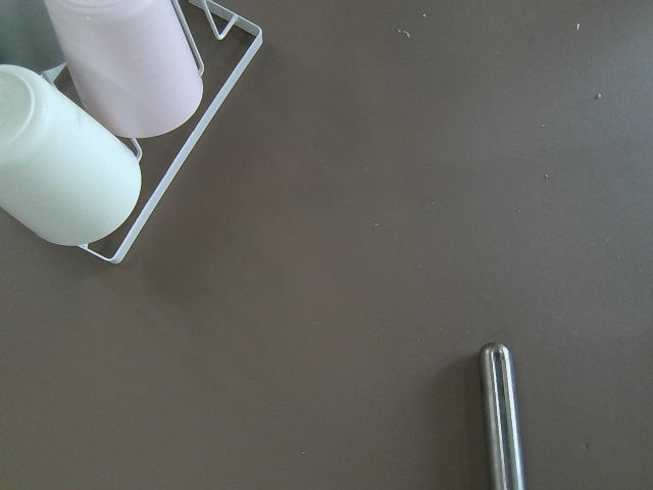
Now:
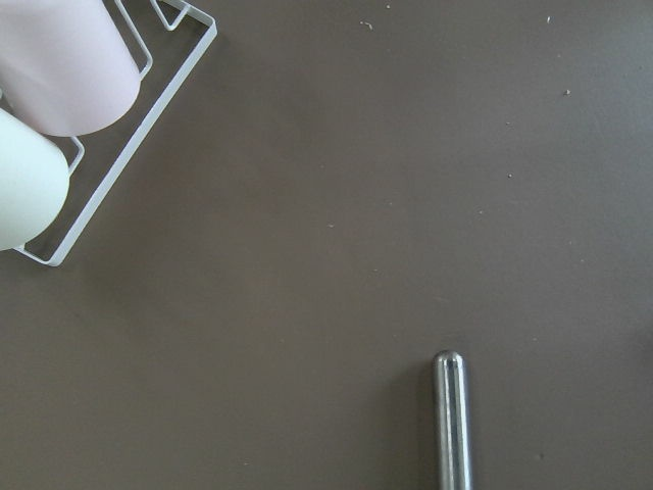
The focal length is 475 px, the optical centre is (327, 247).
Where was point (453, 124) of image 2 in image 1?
[490, 125]
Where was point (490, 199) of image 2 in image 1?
[528, 197]
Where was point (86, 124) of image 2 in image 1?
[156, 126]
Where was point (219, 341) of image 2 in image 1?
[273, 335]
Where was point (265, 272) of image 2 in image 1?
[315, 268]
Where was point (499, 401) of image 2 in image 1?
[543, 392]
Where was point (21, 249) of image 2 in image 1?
[86, 247]
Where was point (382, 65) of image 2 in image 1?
[420, 71]
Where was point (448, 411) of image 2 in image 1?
[497, 401]
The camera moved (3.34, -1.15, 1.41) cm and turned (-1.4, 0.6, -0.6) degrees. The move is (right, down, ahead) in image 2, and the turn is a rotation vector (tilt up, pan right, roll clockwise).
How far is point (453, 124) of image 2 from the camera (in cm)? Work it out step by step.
Match in image 1: (490, 125)
Lens distortion: small
Without the rotation = (490, 125) rotated by (1.4, -0.6, 0.6) degrees = (487, 115)
Parallax in x = 487 - 453 = 34 px
Pixels from centre = 487 - 327 = 160 px
Depth = (focal length · move right - pixels from centre · move ahead) / parallax = (475 · 3.34 - 160 · 1.41) / 34 = (1586.5 - 225.6) / 34 = 1360.9 / 34 = 40.0 cm
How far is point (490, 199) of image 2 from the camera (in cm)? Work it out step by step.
Match in image 1: (528, 197)
Lens distortion: small
Without the rotation = (528, 197) rotated by (1.4, -0.6, 0.6) degrees = (523, 188)
Parallax in x = 523 - 490 = 33 px
Pixels from centre = 523 - 327 = 196 px
Depth = (focal length · move right - pixels from centre · move ahead) / parallax = (475 · 3.34 - 196 · 1.41) / 33 = (1586.5 - 276.36) / 33 = 1310.14 / 33 = 39.7 cm
